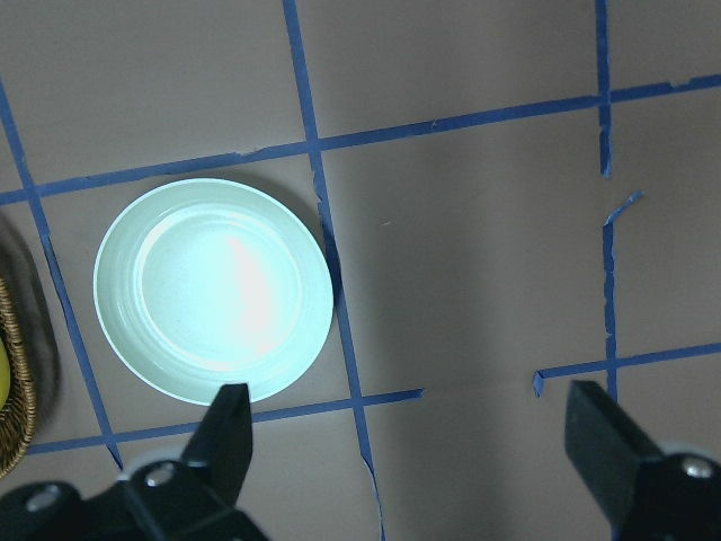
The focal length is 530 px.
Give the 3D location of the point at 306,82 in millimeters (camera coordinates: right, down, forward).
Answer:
(-49, -146, 416)

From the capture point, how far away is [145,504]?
92 millimetres

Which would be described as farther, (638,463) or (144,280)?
(144,280)

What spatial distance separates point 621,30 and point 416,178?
0.640 ft

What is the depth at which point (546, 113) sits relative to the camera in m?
0.426

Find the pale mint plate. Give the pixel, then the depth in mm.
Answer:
(215, 291), 456 mm

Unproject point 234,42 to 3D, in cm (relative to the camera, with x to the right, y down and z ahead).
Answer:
(-10.4, -17.4, 40.7)

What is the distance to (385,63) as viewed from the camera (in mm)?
413

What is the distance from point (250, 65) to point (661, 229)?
1.215 feet

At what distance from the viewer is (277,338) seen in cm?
46.7

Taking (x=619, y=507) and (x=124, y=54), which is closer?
(x=619, y=507)

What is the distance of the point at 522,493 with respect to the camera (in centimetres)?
52.6

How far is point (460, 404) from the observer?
19.57 inches

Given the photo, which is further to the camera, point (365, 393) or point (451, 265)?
point (365, 393)

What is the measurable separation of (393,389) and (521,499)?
0.180 meters

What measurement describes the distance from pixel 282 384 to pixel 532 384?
231mm

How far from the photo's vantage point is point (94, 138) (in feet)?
1.391

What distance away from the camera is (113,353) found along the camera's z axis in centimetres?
47.5
